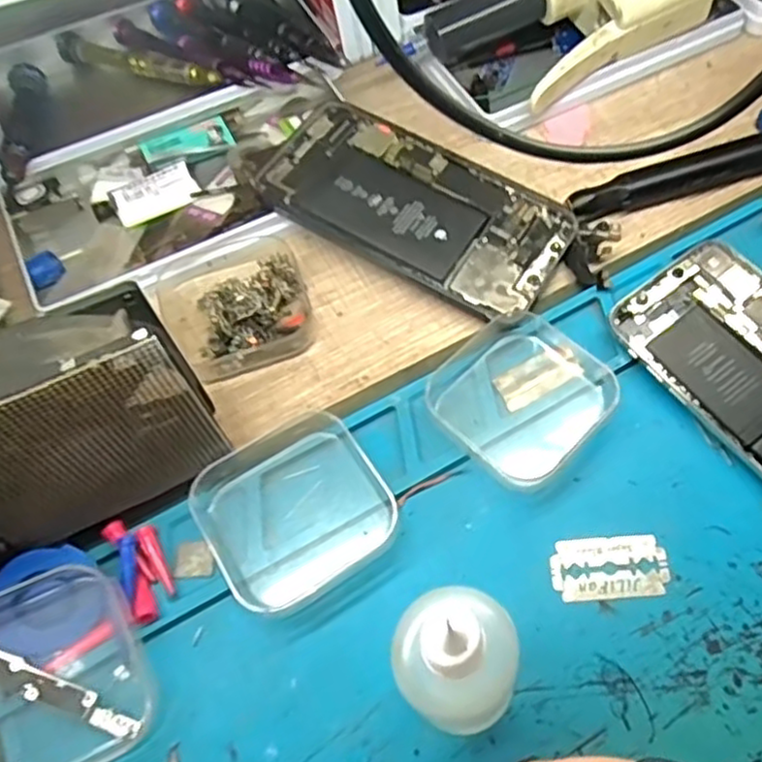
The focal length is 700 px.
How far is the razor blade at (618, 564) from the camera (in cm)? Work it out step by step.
Endpoints: (549, 572), (669, 564)
True span ≈ 4.4 cm
Span in pixels = √((669 − 549)² + (572 − 564)²) = 120 px
Depth = focal length × true span ÷ span in pixels = 700 × 4.4 ÷ 120 = 25.7 cm
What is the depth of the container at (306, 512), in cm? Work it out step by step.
Endpoints: (216, 564), (380, 474)
True span ≈ 7.0 cm
Span in pixels = √((380 − 216)² + (564 − 474)²) = 187 px
Depth = focal length × true span ÷ span in pixels = 700 × 7.0 ÷ 187 = 26.2 cm
